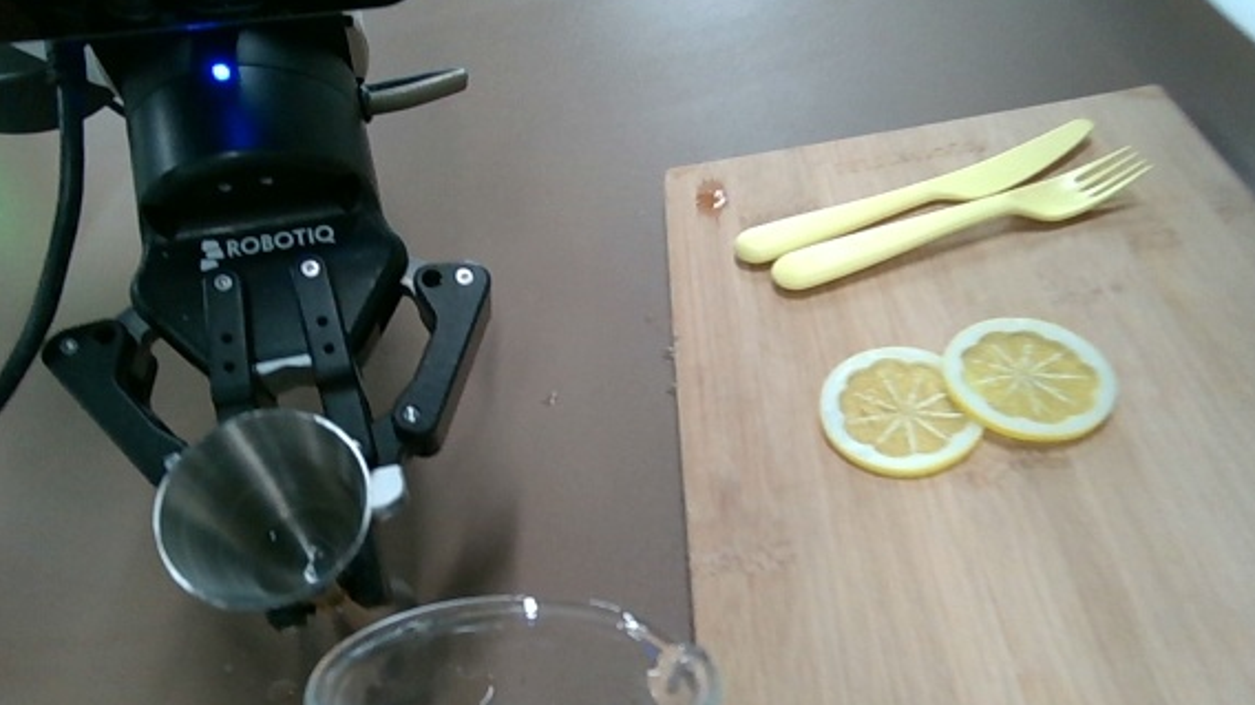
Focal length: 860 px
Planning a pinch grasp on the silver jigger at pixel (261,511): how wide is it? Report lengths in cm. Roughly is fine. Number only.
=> 5
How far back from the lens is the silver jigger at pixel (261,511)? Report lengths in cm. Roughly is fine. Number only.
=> 20
